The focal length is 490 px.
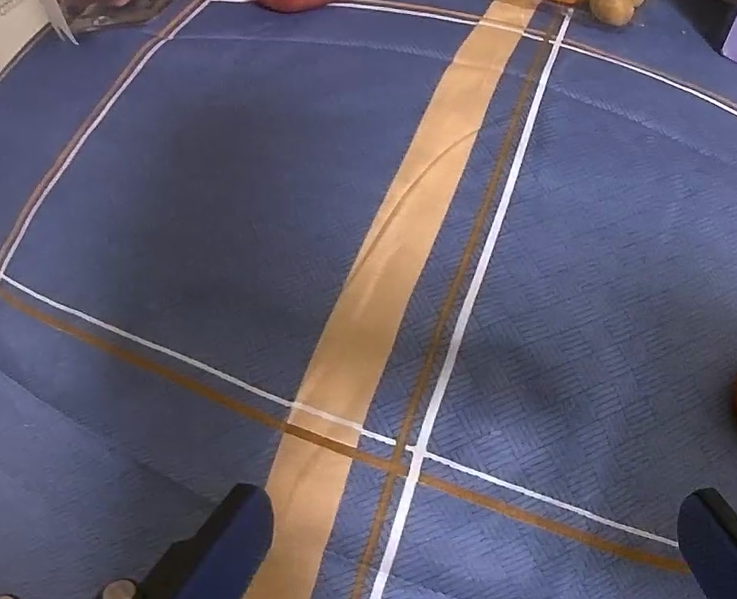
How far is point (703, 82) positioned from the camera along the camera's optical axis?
211 millimetres

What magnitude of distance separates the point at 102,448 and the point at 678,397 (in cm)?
21.8

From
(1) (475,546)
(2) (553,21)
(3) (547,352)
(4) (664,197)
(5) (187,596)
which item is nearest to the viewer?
(5) (187,596)

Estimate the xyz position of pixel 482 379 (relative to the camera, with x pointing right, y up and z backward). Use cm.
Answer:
(3.8, -2.7, -15.8)

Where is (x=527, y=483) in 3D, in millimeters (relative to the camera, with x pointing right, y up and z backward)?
(50, -59, -142)

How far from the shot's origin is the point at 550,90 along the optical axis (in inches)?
8.29

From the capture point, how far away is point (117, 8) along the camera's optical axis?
286mm

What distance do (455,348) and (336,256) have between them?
0.186ft

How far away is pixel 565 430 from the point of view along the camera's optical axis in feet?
0.483

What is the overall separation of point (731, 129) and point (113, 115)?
0.342 metres

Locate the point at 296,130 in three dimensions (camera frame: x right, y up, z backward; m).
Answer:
(-0.035, 0.078, -0.215)

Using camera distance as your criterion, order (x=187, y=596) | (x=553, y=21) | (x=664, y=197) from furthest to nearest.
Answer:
(x=553, y=21) → (x=664, y=197) → (x=187, y=596)

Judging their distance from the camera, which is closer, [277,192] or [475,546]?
[475,546]

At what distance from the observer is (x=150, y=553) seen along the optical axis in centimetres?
14.6

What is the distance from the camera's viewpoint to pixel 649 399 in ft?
0.482

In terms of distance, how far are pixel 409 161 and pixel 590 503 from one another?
0.149 metres

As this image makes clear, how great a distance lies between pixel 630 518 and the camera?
0.432ft

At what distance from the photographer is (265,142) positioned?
0.702 ft

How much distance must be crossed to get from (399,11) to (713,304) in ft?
0.750

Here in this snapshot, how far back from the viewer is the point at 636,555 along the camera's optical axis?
4.97 inches

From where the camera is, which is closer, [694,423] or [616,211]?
[694,423]

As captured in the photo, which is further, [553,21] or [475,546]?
[553,21]

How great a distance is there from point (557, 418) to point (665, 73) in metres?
0.206
